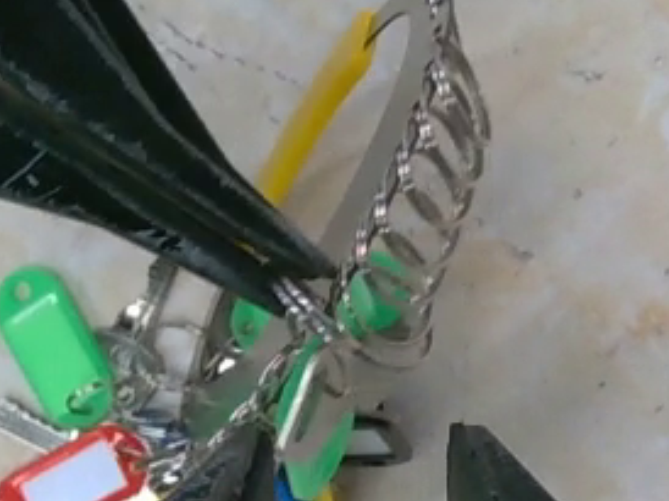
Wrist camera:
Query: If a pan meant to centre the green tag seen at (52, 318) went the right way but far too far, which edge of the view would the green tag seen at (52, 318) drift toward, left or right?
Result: right
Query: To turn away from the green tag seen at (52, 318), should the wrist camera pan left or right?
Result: right
